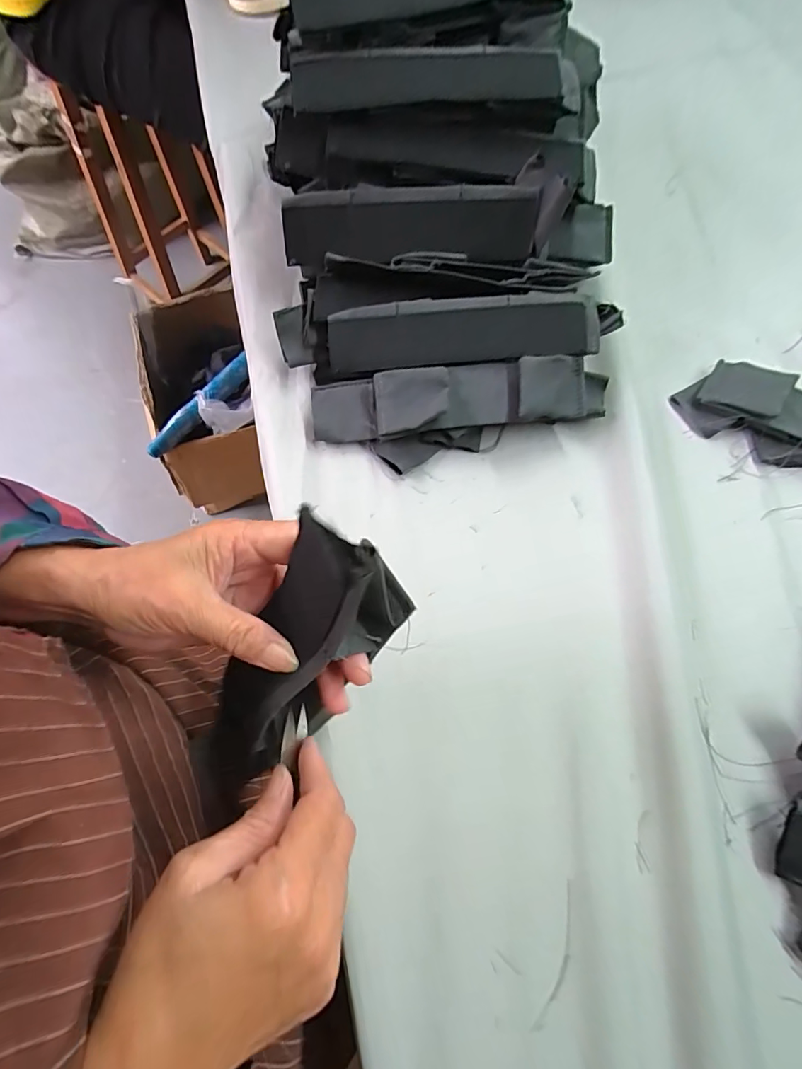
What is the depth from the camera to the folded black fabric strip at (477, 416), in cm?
35.9
